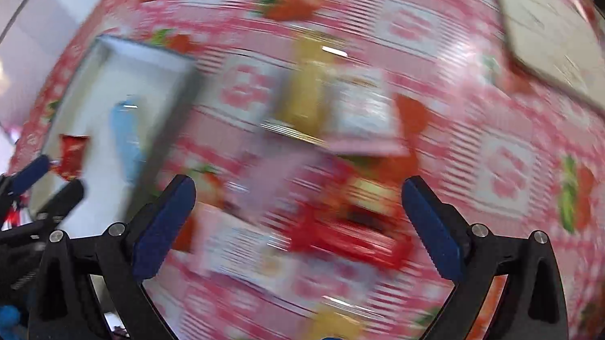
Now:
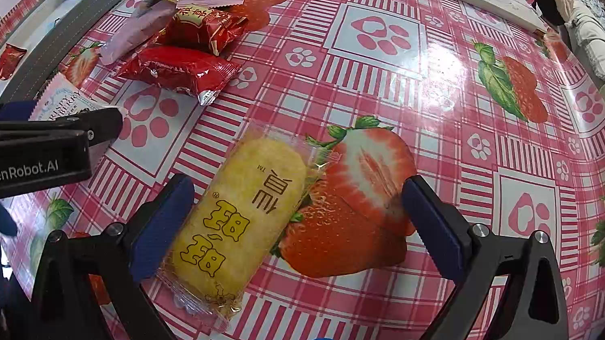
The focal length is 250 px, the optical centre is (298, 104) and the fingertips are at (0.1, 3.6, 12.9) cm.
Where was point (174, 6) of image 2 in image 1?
[319, 150]
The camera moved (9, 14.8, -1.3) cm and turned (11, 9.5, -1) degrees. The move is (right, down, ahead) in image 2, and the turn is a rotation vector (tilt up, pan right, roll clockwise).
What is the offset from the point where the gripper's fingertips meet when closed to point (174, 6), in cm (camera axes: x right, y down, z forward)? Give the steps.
In image 1: (319, 150)
Lens distortion: too large to triangulate
Estimated depth ≈ 18.2 cm
Right of the camera ≈ -10.5 cm
Down from the camera ≈ -8.3 cm
From the fingertips = (right, down, depth) − fingertips = (-10.5, -8.3, 18.2) − (0.1, 3.6, 12.9) = (-10.6, -11.9, 5.3) cm
Would closing now pinch that exact spot? no
